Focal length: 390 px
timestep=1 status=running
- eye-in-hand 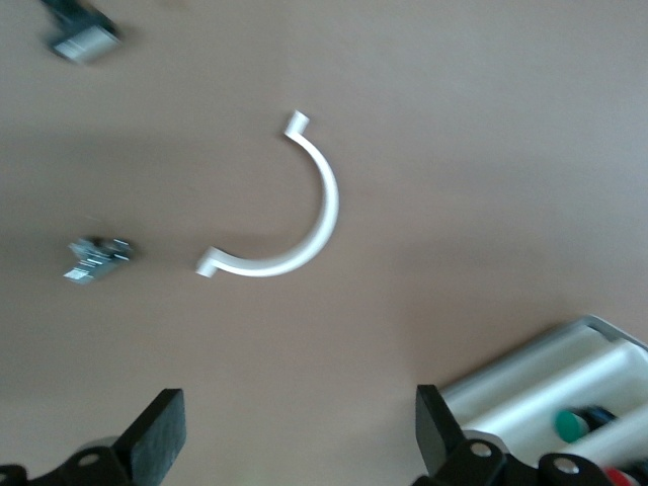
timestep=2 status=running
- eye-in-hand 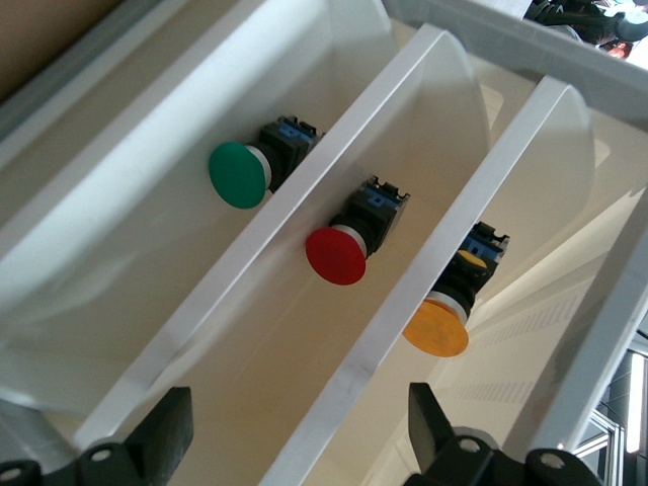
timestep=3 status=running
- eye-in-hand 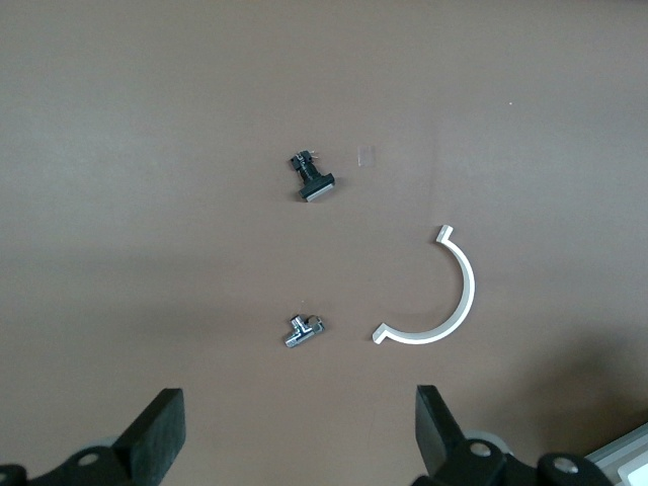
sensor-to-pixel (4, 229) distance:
54.0 centimetres
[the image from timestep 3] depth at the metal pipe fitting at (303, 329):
55.1 centimetres
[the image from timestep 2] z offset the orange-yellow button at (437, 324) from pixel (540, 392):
5.6 centimetres
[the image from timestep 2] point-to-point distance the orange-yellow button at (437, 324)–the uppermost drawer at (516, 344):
4.7 centimetres
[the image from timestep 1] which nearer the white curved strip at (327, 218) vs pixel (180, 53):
pixel (180, 53)
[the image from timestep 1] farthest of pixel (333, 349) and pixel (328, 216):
pixel (333, 349)
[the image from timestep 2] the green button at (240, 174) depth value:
21.4 centimetres
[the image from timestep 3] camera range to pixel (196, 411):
57.8 centimetres
